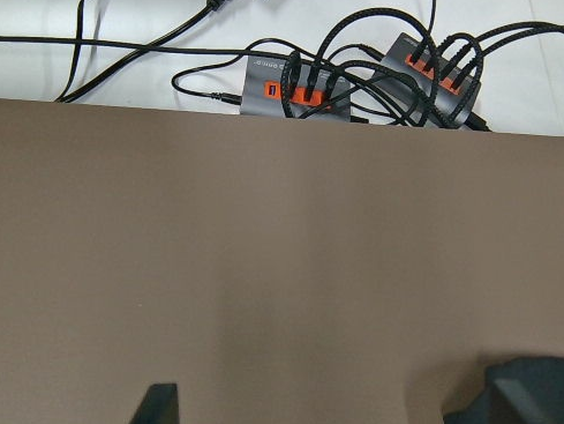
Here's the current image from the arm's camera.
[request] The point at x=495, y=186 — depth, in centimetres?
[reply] Close to 39.3cm.
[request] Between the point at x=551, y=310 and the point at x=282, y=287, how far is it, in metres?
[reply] Around 0.189m, point to point.
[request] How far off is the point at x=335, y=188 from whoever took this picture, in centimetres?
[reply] Close to 36.9cm.
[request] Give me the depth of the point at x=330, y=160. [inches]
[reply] Somewhere near 14.8in.
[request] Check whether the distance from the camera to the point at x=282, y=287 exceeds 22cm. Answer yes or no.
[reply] yes
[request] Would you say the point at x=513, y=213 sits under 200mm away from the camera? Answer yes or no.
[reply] no
